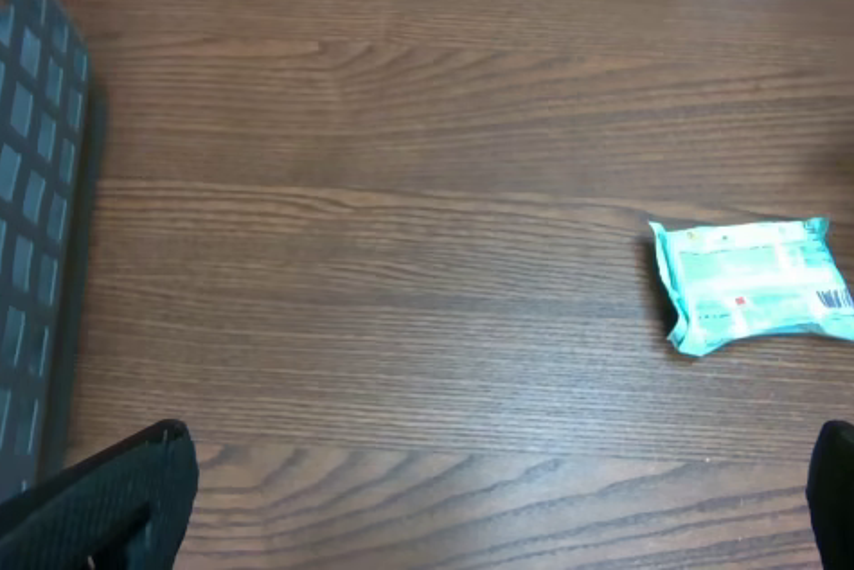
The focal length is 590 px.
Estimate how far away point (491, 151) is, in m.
0.399
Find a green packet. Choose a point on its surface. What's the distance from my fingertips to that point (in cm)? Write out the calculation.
Where the fingertips would meet: at (486, 454), depth ≈ 9.5 cm
Green packet: at (752, 279), depth ≈ 34.2 cm
Ahead = object depth - fingertip depth = 34.2 - 9.5 = 24.7 cm
Right of the fingertips ≈ 15.4 cm
Down from the fingertips ≈ -1.5 cm
Straight-line distance = sqrt(ahead^2 + right^2 + down^2) = sqrt(24.7^2 + 15.4^2 + (-1.5)^2) = 29.1 cm
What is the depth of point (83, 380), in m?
0.329
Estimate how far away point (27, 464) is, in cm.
26.5
